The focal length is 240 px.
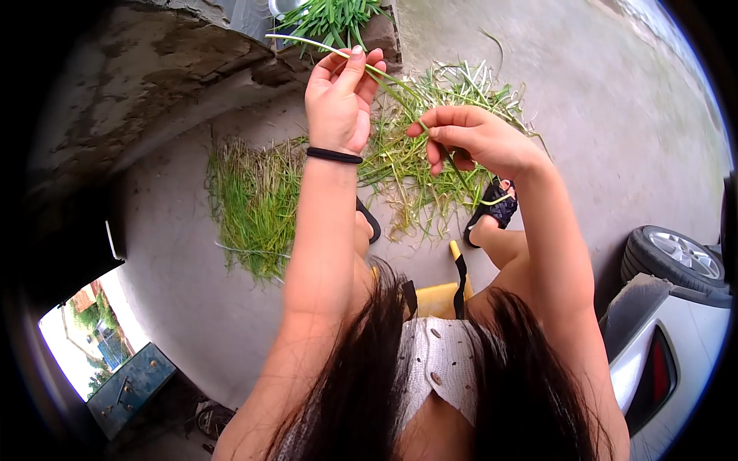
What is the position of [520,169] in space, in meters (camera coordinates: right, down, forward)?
(0.134, -0.058, 0.190)

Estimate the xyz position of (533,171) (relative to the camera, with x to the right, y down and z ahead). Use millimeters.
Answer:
(147, -56, 186)

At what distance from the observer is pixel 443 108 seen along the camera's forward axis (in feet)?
0.713

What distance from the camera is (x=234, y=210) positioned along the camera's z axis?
84.2cm

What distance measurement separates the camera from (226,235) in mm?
929

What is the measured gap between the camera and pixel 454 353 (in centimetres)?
25.3

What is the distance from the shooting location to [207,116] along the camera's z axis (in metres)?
0.667

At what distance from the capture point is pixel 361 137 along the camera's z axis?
8.72 inches

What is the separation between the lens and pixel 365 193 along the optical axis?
765 mm

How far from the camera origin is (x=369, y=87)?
0.219m

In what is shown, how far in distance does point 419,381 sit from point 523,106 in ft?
2.605

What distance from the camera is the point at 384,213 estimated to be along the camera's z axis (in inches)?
30.41

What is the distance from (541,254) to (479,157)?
0.426 ft

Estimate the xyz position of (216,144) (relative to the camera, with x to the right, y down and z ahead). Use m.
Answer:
(-0.728, -0.383, 0.815)
